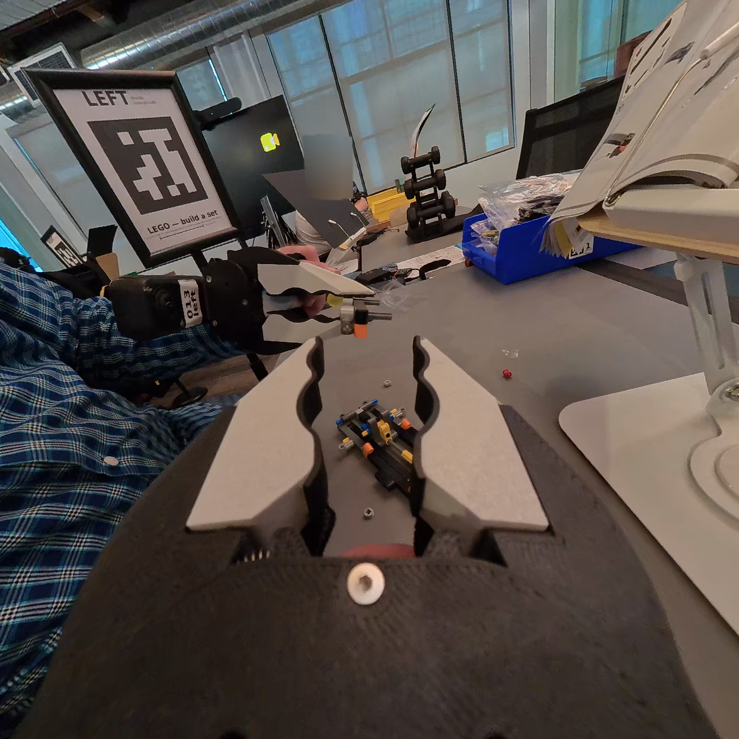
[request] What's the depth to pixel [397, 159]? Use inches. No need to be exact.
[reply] 177
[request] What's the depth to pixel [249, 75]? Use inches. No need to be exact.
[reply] 148
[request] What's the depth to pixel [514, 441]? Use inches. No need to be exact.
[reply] 3
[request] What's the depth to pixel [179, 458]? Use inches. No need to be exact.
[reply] 3
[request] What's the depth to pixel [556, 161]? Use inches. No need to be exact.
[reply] 50
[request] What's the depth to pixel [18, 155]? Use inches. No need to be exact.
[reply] 150
